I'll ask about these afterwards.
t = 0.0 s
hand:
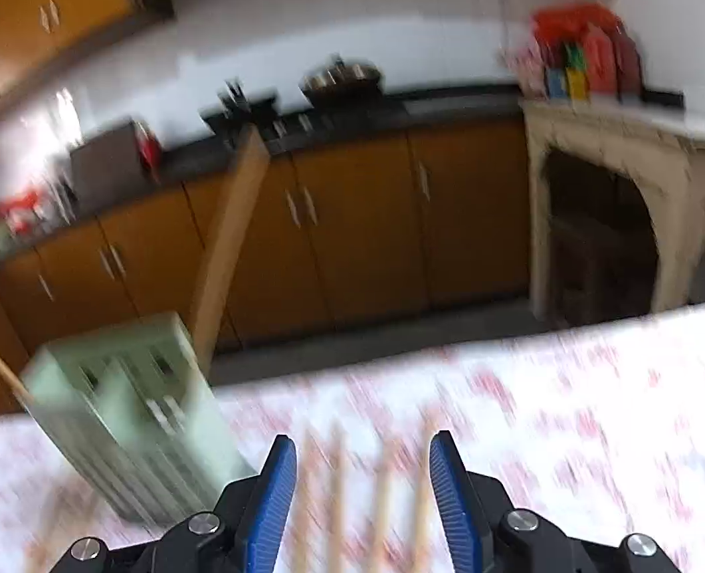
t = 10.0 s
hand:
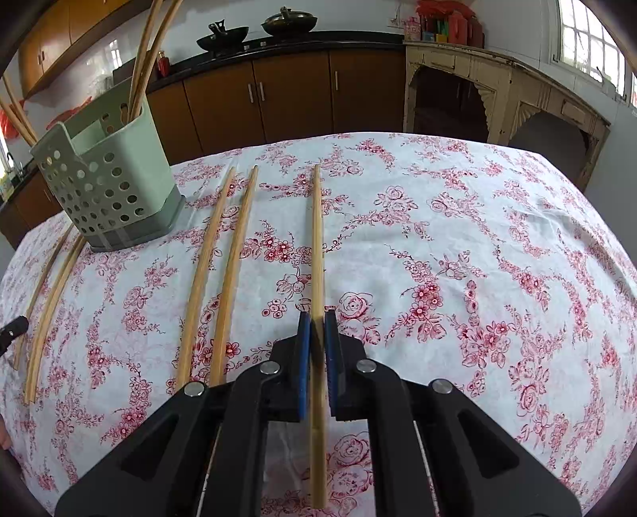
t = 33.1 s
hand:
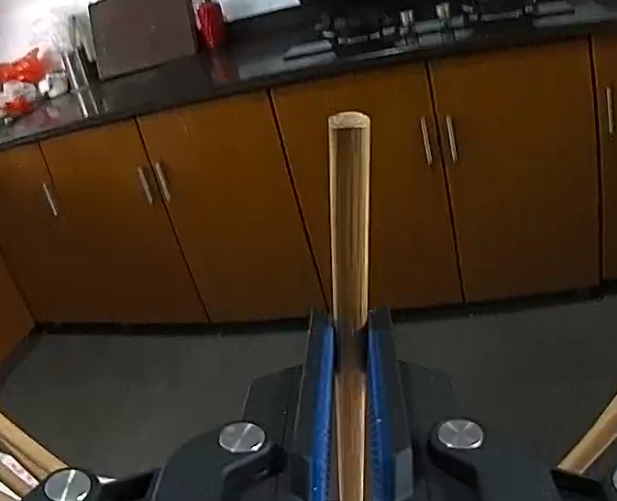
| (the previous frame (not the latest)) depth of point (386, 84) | 1029 mm |
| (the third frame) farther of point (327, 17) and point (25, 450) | Point (327, 17) |
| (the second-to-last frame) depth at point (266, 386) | 72 mm |
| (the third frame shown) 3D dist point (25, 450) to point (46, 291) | 1853 mm |
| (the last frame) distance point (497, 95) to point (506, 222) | 327 mm |
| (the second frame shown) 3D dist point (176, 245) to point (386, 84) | 1333 mm |
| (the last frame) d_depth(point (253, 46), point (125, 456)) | 289 mm |
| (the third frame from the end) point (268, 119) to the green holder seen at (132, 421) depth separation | 1209 mm |
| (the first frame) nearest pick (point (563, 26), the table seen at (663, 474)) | The table seen at (663, 474) |
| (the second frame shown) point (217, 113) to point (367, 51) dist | 839 mm |
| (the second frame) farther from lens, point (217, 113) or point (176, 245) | Point (217, 113) |
